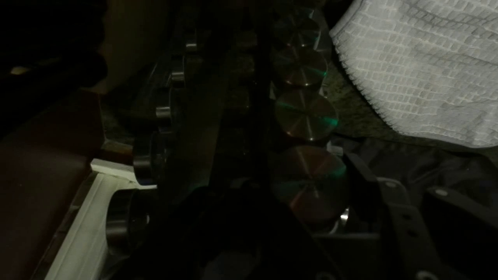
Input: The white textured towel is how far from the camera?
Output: approx. 422 millimeters
